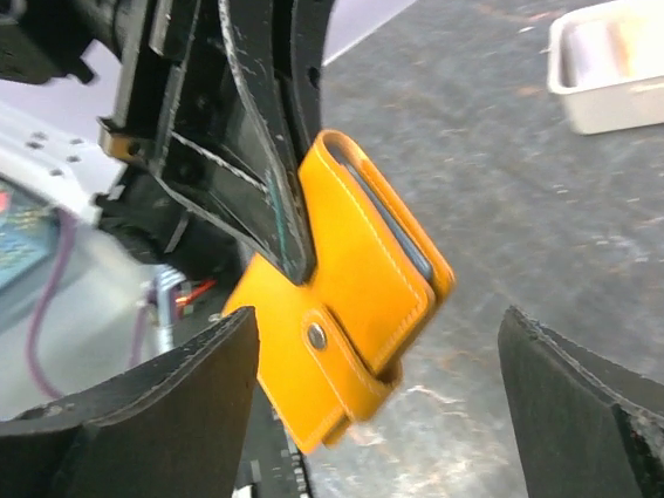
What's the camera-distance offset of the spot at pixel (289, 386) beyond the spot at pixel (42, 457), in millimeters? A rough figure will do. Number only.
142

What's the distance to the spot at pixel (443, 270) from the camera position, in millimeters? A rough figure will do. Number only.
149

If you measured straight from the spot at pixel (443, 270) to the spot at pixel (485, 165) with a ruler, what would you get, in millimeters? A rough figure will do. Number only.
346

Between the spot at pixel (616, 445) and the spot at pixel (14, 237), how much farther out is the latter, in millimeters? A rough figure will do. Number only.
707

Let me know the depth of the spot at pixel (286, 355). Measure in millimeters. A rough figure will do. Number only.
199

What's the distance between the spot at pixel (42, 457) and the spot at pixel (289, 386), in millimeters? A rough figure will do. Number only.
146

